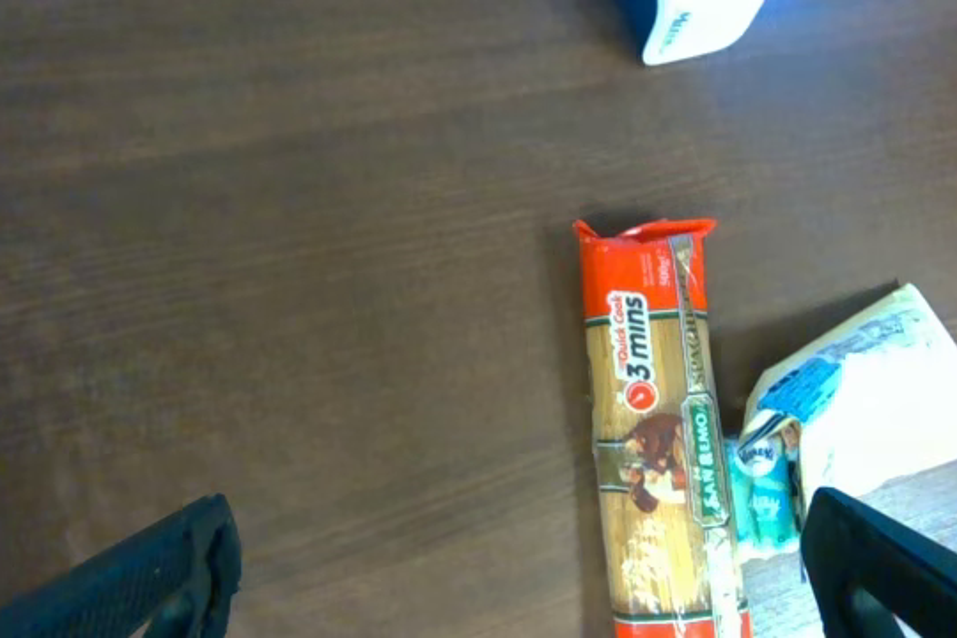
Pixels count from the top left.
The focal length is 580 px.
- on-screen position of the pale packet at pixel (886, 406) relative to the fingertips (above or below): Above.
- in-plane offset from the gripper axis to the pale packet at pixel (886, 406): 232mm right; 138mm down.
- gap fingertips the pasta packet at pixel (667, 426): 276mm.
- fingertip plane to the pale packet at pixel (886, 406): 233mm.
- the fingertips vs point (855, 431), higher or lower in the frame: Lower.
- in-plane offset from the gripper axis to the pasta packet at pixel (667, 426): 88mm right; 142mm down.
